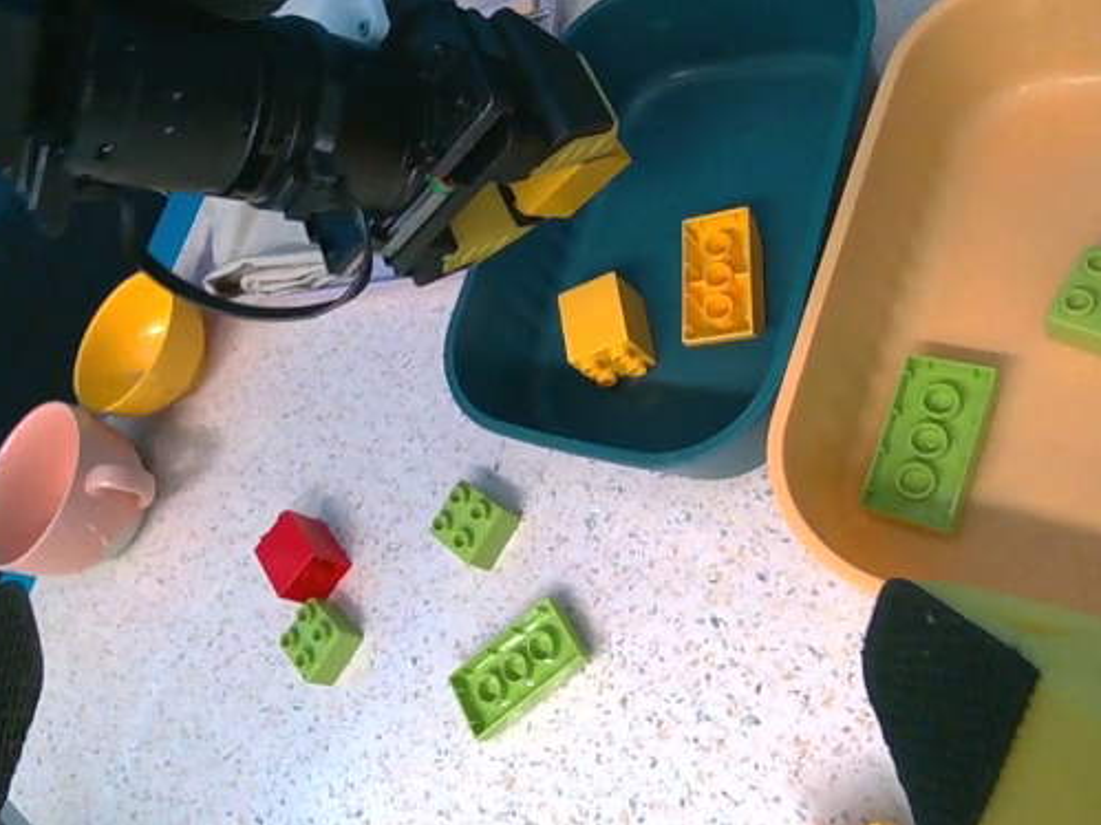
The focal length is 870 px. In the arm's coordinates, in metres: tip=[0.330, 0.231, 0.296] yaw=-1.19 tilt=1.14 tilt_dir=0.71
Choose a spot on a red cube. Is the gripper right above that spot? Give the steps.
Red cube: pixel (298, 552)
Where the gripper would land: (947, 784)
Gap right in the image ≈ -0.279 m
Gap up in the image ≈ 0.121 m
Image right, in the arm's axes = (cos(yaw), sin(yaw)) = (cos(-1.19), sin(-1.19)) = (0.372, -0.928)
Image up, in the arm's axes = (-sin(yaw), cos(yaw)) = (0.928, 0.372)
Move = gap right × image right + gap up × image up = -0.279 × (0.372, -0.928) + 0.121 × (0.928, 0.372) = (0.008, 0.304) m
New position = tip + move = (0.330, 0.231) + (0.008, 0.304) = (0.338, 0.535) m
Distance to move = √(0.008² + 0.304²) = 0.304 m
Lined up (within 0.02 m)? 0.304 ≥ 0.02, so no
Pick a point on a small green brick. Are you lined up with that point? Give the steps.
Small green brick: pixel (475, 528)
Where the gripper would land: (947, 784)
Gap right in the image ≈ -0.172 m
Gap up in the image ≈ 0.117 m
Image right, in the arm's axes = (cos(yaw), sin(yaw)) = (cos(-1.19), sin(-1.19)) = (0.372, -0.928)
Image up, in the arm's axes = (-sin(yaw), cos(yaw)) = (0.928, 0.372)
Move = gap right × image right + gap up × image up = -0.172 × (0.372, -0.928) + 0.117 × (0.928, 0.372) = (0.045, 0.203) m
New position = tip + move = (0.330, 0.231) + (0.045, 0.203) = (0.375, 0.434) m
Distance to move = √(0.045² + 0.203²) = 0.208 m
Lined up (within 0.02 m)? 0.208 ≥ 0.02, so no
